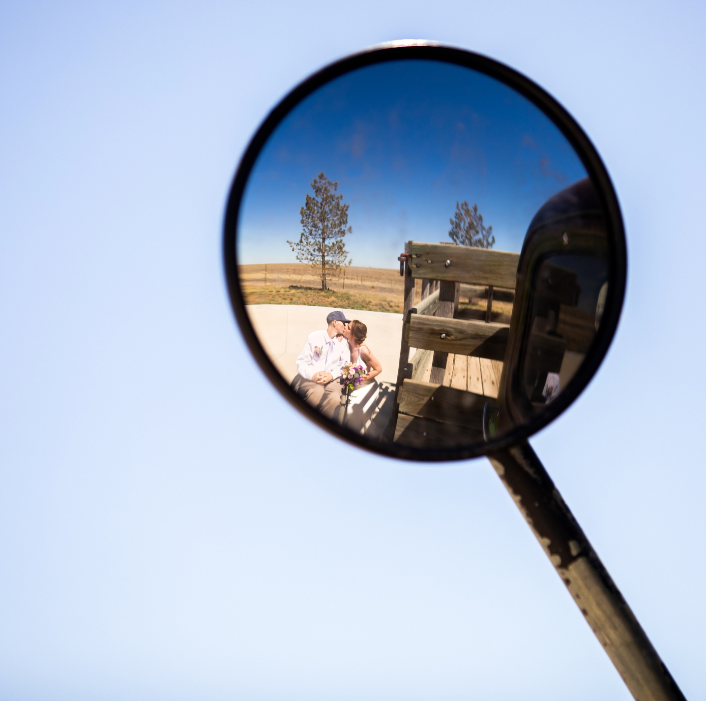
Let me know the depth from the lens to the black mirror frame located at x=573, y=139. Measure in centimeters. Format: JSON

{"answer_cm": 15.9}

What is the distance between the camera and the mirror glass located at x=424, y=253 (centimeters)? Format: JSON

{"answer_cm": 21.1}

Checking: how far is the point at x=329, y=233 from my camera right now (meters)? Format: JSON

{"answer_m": 0.210}

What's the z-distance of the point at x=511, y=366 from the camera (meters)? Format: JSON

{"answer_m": 0.217}

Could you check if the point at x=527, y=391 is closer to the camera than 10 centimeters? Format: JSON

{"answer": false}

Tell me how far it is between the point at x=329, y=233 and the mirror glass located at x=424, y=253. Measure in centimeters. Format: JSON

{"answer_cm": 3.5}

